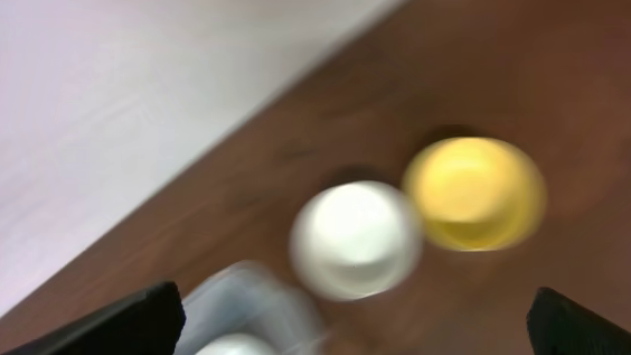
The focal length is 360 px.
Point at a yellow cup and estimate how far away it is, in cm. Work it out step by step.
Location: (473, 186)
Edge pixels: (408, 194), (544, 194)
Size in pixels = 544 - 408 = 136 px
Real size ≈ 14.5 cm
Distance from the camera = focal length * real size / size in pixels = 360 * 14.5 / 136 = 38.4 cm
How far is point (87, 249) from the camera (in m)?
0.479
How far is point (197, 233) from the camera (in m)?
0.466
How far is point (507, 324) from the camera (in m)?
0.366
